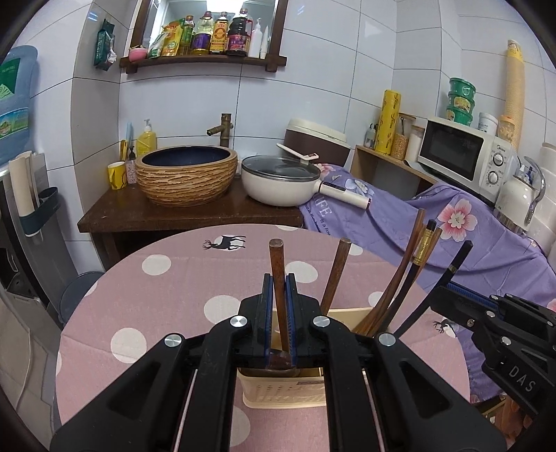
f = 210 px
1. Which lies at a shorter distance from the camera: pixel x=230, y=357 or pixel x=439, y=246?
Pixel x=230, y=357
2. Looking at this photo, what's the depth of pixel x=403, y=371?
5.1 cm
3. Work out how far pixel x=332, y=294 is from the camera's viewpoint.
13.9 cm
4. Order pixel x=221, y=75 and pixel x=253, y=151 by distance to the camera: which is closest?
Pixel x=221, y=75
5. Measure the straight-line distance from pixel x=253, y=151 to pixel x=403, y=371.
105.7 cm
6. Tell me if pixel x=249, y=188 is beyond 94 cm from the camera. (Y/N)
N
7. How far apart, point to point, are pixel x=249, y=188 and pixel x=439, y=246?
67.7 cm
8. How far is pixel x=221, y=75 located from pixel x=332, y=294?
100.3 cm
